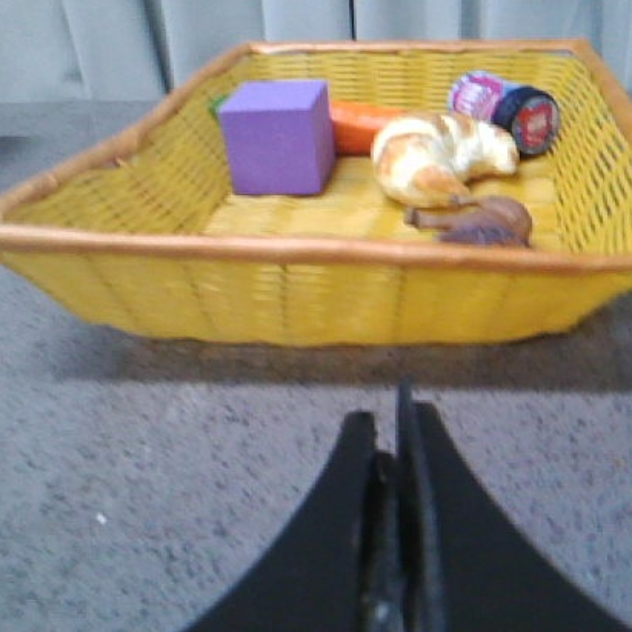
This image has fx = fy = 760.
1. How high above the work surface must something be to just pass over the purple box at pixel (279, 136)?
6.9 cm
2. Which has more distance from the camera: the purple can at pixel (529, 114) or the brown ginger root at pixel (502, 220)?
the purple can
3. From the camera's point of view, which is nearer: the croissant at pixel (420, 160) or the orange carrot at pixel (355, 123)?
the croissant
